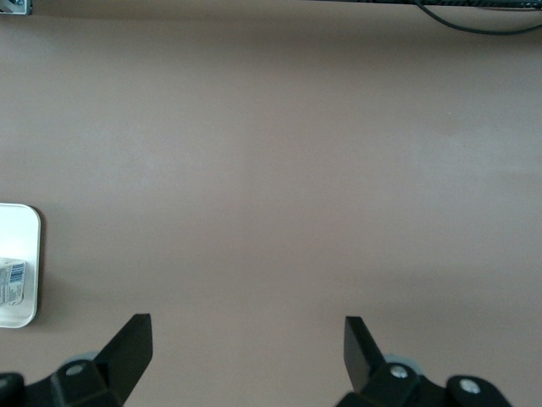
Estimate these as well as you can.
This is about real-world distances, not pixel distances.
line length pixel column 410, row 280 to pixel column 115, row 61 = 645 millimeters.
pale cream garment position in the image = Not visible.
